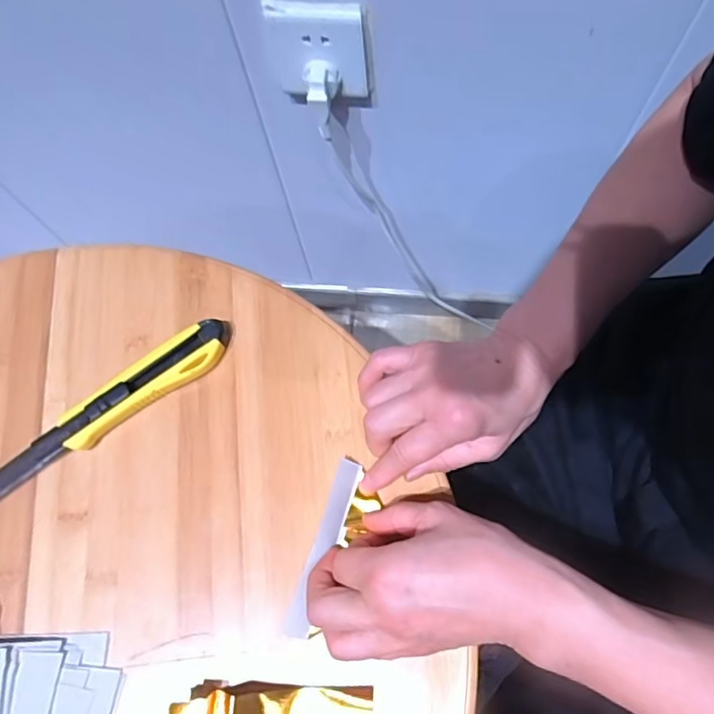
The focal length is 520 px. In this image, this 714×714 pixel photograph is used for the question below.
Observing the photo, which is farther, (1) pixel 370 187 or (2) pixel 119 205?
(2) pixel 119 205

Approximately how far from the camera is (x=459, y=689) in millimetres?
320

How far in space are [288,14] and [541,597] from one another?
1.606 feet

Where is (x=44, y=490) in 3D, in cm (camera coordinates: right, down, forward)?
(-22.0, 9.5, 38.6)

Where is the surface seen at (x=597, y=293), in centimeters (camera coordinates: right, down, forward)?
(16.5, -4.4, 34.3)

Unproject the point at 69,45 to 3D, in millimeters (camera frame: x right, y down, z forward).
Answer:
(-299, -326, 583)

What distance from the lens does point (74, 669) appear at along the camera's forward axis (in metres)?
0.339

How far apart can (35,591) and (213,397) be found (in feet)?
0.557

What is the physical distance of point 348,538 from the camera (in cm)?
35.3

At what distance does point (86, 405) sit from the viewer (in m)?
0.394

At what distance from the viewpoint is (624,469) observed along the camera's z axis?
394mm

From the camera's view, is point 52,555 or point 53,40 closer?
point 52,555

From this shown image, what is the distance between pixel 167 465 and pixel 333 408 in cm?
12.5

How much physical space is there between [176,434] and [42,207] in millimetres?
573

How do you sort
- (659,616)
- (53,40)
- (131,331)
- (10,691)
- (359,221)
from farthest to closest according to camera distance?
1. (359,221)
2. (53,40)
3. (131,331)
4. (10,691)
5. (659,616)

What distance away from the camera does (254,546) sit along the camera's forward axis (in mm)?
362

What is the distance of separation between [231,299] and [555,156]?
1.346 feet

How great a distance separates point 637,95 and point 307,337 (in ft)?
1.343

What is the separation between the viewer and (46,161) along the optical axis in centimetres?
71.5

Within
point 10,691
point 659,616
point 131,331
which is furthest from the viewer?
point 131,331

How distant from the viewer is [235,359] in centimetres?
41.3

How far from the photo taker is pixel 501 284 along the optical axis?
0.847 metres
